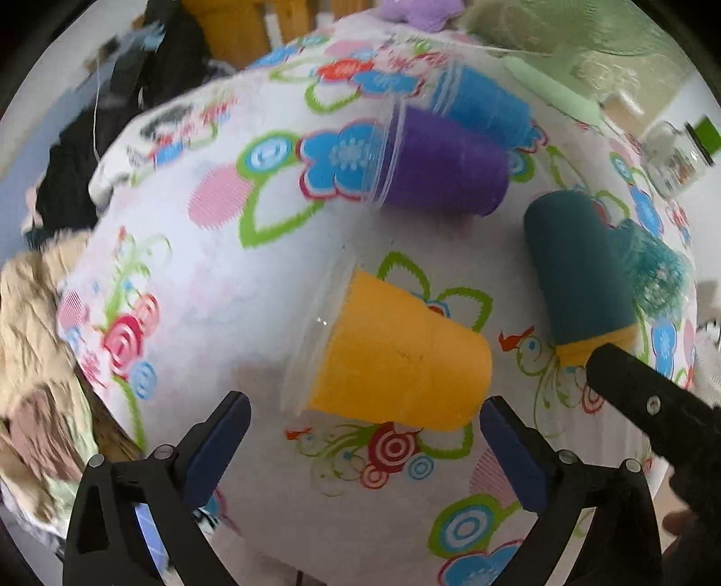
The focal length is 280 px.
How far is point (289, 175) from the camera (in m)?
0.18
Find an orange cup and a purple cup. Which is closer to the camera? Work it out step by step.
Orange cup: at (374, 357), depth ≈ 9.6 cm
Purple cup: at (431, 163), depth ≈ 12.4 cm
Comparison: 9.6 < 12.4
Closer to the camera: orange cup
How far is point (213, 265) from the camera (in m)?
0.17
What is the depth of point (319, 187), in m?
0.18
